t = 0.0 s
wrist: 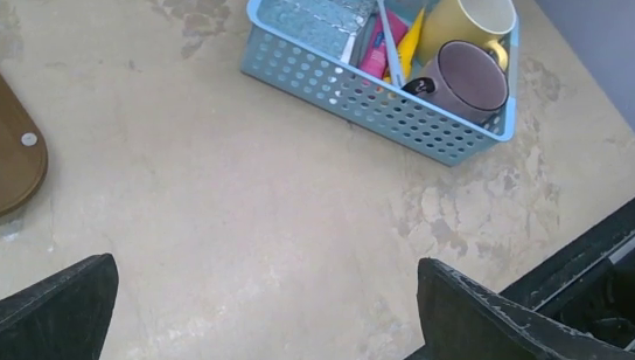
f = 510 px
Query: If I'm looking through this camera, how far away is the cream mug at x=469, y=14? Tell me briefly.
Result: It's roughly 59.0 centimetres from the lens.
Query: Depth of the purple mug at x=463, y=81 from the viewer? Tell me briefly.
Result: That's 53.3 centimetres.
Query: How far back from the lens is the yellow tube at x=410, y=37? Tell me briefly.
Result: Roughly 59.3 centimetres from the viewpoint.
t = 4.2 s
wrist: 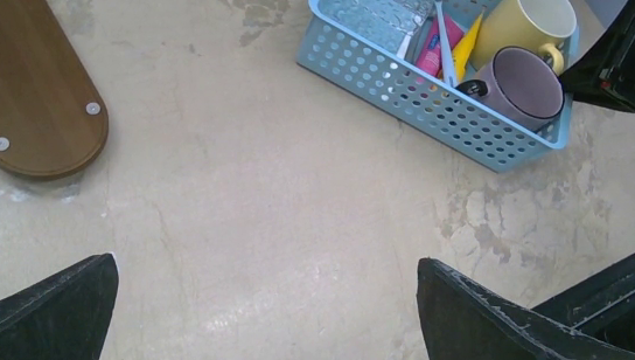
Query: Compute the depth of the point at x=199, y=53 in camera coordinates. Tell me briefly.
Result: Maybe 51.1 centimetres.
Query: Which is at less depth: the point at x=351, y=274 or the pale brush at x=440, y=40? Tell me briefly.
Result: That's the point at x=351, y=274.
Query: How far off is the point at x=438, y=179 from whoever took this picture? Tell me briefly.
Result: It's roughly 55.2 centimetres from the lens.
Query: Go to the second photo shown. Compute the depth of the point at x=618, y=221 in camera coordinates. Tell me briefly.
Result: About 62.2 centimetres from the camera.
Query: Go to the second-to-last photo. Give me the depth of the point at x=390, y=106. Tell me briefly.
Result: Looks like 51.6 centimetres.
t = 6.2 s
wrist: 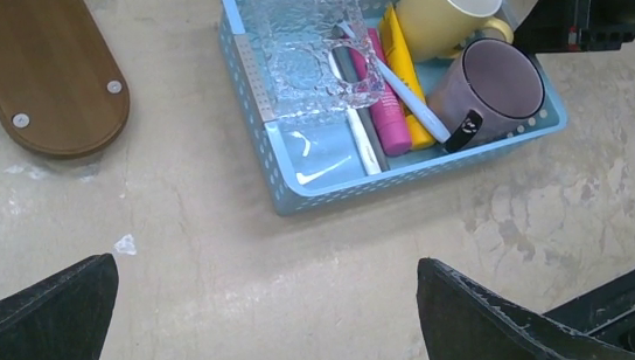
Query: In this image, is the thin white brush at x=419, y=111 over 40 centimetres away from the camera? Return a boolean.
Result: true
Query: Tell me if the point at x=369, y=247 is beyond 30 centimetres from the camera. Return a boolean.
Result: true
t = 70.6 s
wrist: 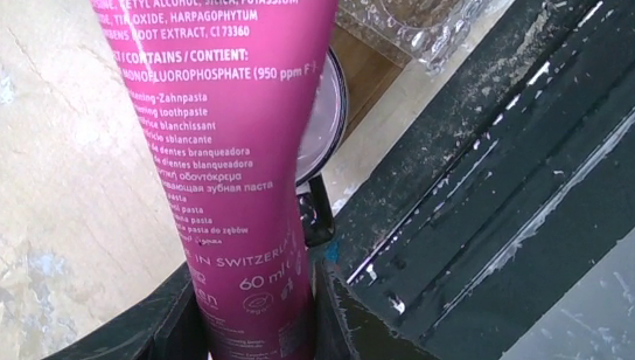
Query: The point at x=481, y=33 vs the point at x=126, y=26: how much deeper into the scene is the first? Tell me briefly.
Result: The point at x=481, y=33 is 25.7 centimetres farther back.
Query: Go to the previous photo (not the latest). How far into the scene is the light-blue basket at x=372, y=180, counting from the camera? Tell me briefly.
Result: Close to 42.9 centimetres.
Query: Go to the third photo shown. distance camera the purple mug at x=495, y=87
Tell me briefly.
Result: Estimated at 49.2 centimetres.
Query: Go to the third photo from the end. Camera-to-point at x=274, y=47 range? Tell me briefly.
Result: It's 54.8 centimetres away.
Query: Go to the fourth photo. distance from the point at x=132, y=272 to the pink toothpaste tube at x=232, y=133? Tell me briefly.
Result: ~33.3 centimetres
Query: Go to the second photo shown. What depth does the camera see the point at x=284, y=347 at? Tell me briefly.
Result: Maybe 42.1 centimetres.
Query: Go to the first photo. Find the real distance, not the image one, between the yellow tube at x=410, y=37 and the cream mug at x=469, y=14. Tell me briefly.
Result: Close to 7.2 centimetres.
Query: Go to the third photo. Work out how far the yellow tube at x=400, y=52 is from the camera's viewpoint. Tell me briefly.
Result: It's about 51.2 centimetres away.
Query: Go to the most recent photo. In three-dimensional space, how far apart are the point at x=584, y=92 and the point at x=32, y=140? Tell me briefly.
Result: That's roughly 38.5 centimetres.
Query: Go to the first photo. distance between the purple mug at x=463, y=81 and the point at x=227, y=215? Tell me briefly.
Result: About 28.1 centimetres apart.
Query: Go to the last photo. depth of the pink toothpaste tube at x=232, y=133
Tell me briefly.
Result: The depth is 7.9 centimetres.
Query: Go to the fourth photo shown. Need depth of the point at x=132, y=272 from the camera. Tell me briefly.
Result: That's 37.6 centimetres.
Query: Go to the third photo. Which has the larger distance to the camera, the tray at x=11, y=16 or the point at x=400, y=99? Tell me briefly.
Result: Probably the point at x=400, y=99.
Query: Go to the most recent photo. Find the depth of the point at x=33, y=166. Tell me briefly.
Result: Maybe 37.0 centimetres.
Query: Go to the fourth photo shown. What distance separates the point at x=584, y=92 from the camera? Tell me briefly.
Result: 32.3 centimetres.
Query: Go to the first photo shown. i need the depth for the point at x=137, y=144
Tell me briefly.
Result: Roughly 45.6 centimetres from the viewpoint.
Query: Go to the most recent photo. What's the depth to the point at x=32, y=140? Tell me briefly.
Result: About 36.7 centimetres from the camera.
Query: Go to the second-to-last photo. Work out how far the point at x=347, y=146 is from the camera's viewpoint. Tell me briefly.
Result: Depth: 48.8 centimetres.
